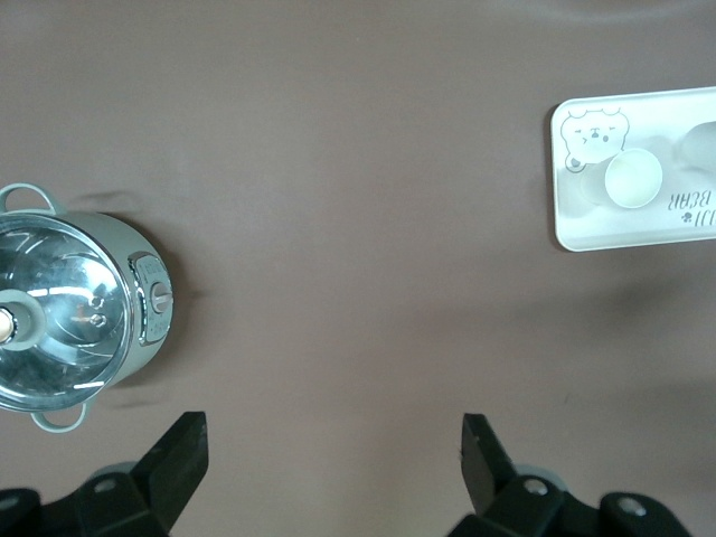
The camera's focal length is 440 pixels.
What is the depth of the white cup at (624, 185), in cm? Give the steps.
True size ≈ 7.2 cm
Edge pixels: (612, 158), (634, 207)
Size in pixels = sqrt((634 - 612)^2 + (207 - 158)^2) = 54 px
Depth = focal length * true size / size in pixels = 440 * 7.2 / 54 = 58.7 cm
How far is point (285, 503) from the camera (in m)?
0.69
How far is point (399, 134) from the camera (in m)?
0.63
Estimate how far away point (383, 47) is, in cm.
62.0
